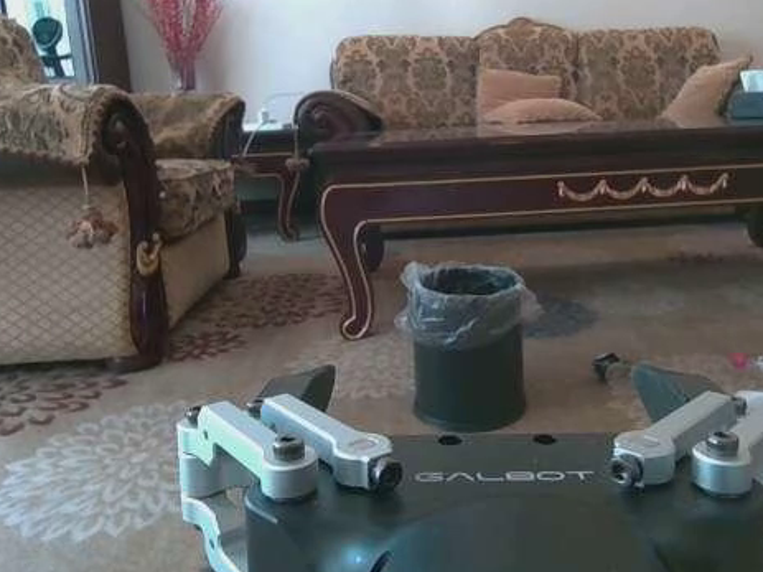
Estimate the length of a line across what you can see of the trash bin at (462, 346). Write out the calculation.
True size ≈ 20.2 cm
Edge pixels: (414, 346), (521, 346)
Size in the image = 521 - 414 = 107 px
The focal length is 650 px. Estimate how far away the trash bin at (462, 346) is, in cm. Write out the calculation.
Distance = focal length × true size / size in the image = 650 × 20.2 / 107 = 122.7 cm
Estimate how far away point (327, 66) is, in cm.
364.5
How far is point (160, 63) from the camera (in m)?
3.578
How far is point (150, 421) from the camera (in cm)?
129.4
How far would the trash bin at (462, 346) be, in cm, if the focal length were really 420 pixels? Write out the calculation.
Distance = focal length × true size / size in the image = 420 × 20.2 / 107 = 79.3 cm
